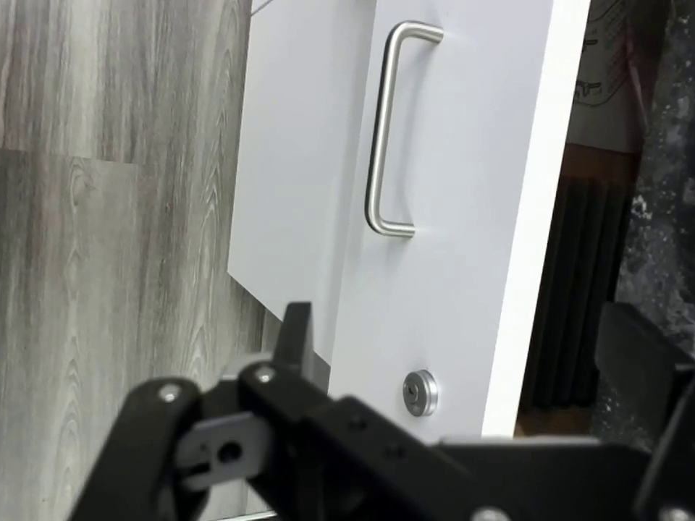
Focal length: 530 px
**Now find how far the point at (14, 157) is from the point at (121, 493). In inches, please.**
approx. 33.7 in

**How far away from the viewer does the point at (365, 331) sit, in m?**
approx. 0.359 m

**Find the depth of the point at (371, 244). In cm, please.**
approx. 36.0 cm

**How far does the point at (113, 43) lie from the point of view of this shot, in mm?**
approx. 811 mm

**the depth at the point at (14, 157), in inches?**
approx. 30.9 in

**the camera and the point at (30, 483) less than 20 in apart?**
nope

